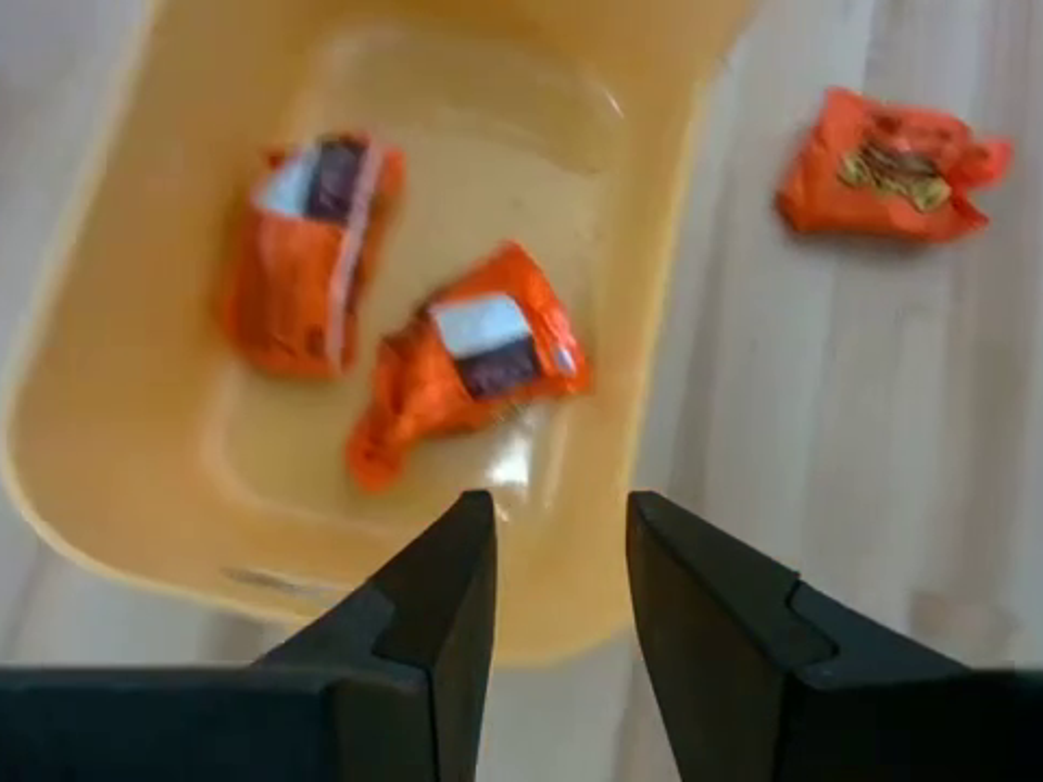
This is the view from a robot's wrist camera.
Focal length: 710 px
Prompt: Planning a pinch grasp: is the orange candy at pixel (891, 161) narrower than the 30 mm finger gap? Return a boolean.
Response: false

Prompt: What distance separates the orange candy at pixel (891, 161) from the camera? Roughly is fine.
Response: 10 in

